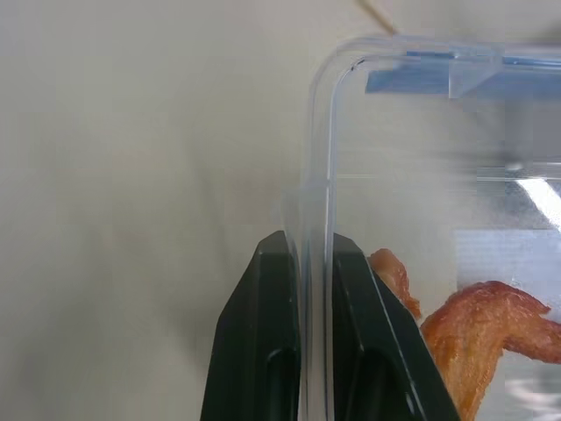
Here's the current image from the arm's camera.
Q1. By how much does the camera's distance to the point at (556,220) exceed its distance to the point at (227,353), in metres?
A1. Taking the point at (227,353) as the reference, the point at (556,220) is farther away by 0.059 meters.

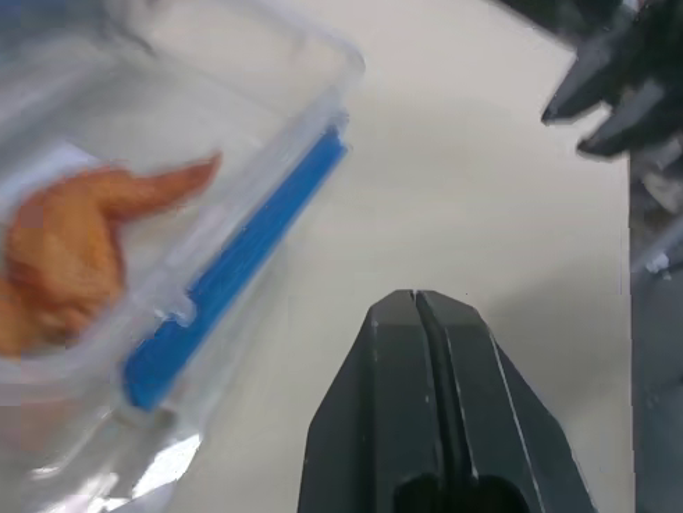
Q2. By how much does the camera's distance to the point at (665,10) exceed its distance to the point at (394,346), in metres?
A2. Taking the point at (394,346) as the reference, the point at (665,10) is farther away by 0.115 meters.

